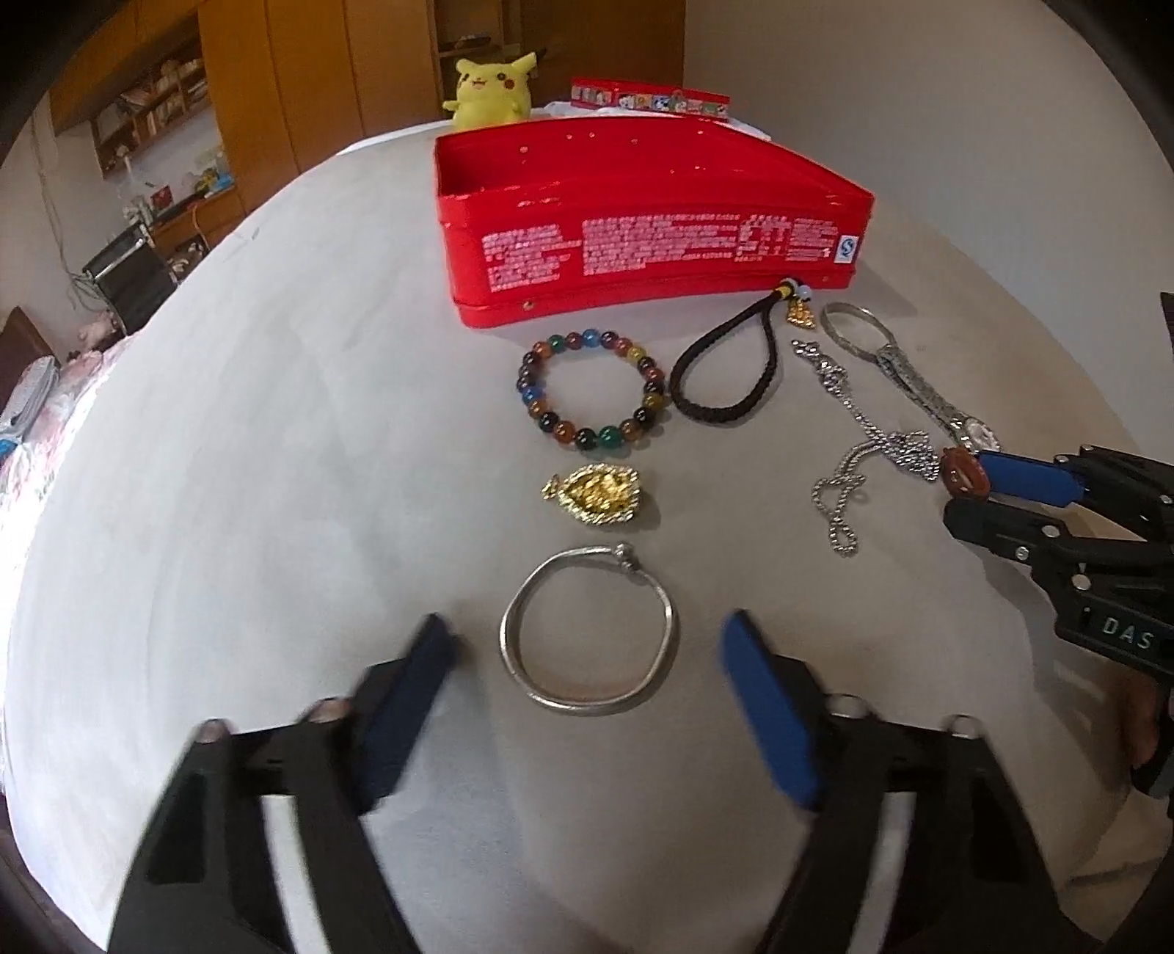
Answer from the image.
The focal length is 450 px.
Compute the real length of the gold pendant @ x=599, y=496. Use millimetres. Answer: 31 millimetres
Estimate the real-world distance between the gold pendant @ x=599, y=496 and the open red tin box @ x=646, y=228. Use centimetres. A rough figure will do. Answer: 13 centimetres
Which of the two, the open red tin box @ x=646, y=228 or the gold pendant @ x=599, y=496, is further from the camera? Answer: the open red tin box
